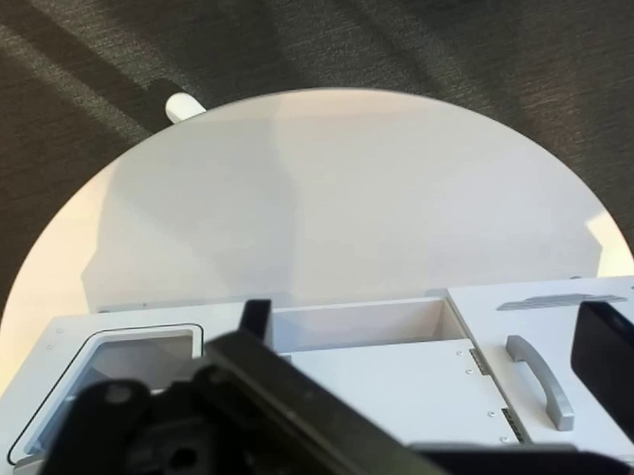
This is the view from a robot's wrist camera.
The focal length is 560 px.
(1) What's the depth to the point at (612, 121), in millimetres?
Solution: Approx. 1382 mm.
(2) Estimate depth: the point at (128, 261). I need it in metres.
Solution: Approx. 0.739 m.
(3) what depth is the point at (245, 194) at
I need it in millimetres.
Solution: Approx. 710 mm.
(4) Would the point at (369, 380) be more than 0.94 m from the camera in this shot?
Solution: No.
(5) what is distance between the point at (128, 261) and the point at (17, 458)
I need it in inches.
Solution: Approx. 11.9 in.
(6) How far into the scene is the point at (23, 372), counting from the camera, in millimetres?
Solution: Approx. 609 mm.
